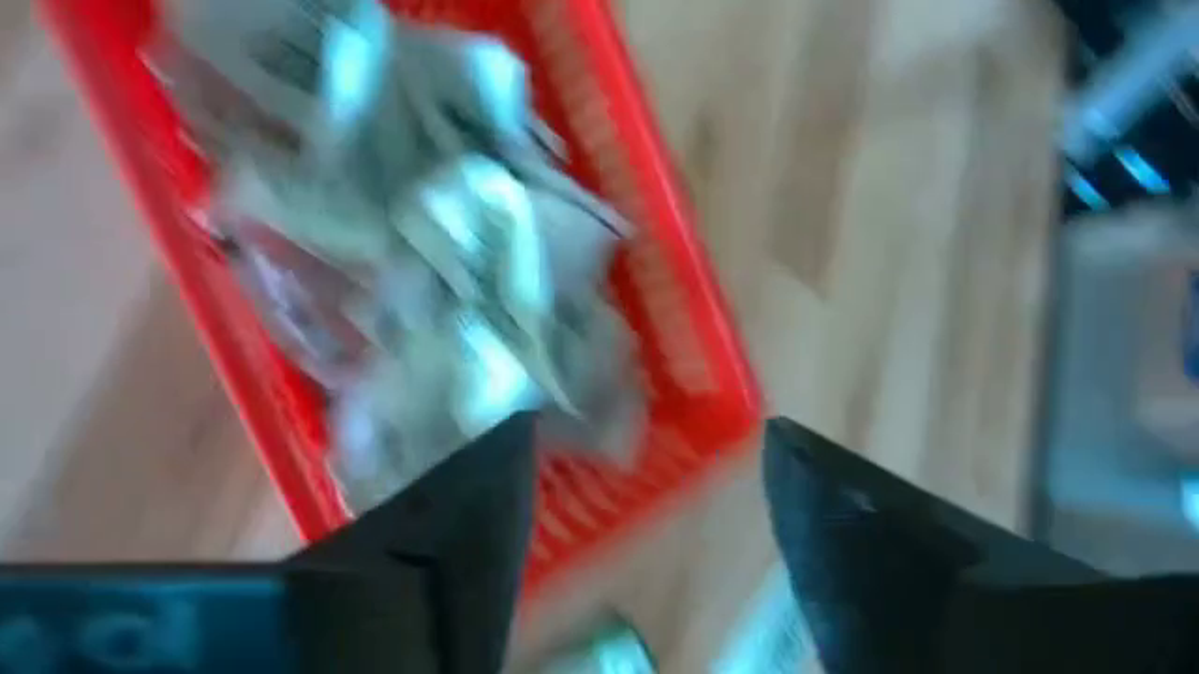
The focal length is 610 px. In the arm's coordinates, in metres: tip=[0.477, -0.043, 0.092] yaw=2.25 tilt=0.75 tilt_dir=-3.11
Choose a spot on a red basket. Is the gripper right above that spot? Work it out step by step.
Red basket: at (596, 497)
Spot straight below the gripper: (495, 461)
Gap right in the picture ≈ 0.014 m
Gap up in the picture ≈ -0.010 m
Picture right, in the arm's axes = (cos(yaw), sin(yaw)) = (cos(2.25), sin(2.25)) = (-0.628, 0.778)
Picture up, in the arm's axes = (-sin(yaw), cos(yaw)) = (-0.778, -0.628)
Move = gap right × picture right + gap up × picture up = 0.014 × (-0.628, 0.778) + (-0.010) × (-0.778, -0.628) = (-0.001, 0.017) m
New position = tip + move = (0.477, -0.043) + (-0.001, 0.017) = (0.476, -0.026) m
Length of the move = √((-0.001)² + 0.017²) = 0.017 m
Lined up (within 0.02 m)? 0.017 < 0.02, so yes
